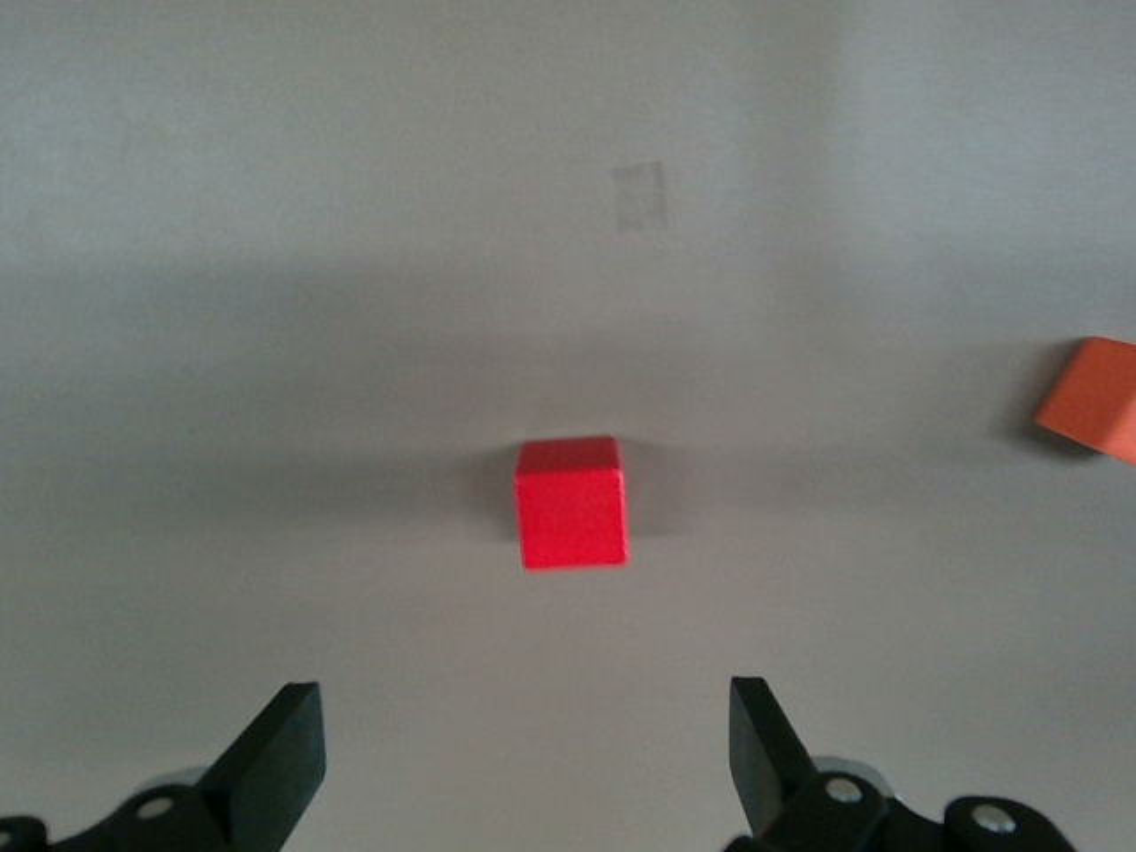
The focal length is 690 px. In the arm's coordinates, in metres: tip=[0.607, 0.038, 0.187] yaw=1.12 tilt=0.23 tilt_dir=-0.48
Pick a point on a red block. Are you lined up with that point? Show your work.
Red block: at (570, 478)
Where the gripper would land: (552, 458)
Error right in the image ≈ 0.008 m
Error up in the image ≈ -0.005 m
Image right, in the arm's axes = (cos(yaw), sin(yaw)) = (cos(1.12), sin(1.12)) = (0.436, 0.900)
Image up, in the arm's axes = (-sin(yaw), cos(yaw)) = (-0.900, 0.436)
Move = error right × image right + error up × image up = 0.008 × (0.436, 0.900) + (-0.005) × (-0.900, 0.436) = (0.008, 0.005) m
Goal = tip + move = (0.607, 0.038) + (0.008, 0.005) = (0.615, 0.043) m
Length of the move = √(0.008² + 0.005²) = 0.009 m
Lined up (within 0.02 m)? 0.009 < 0.02, so yes
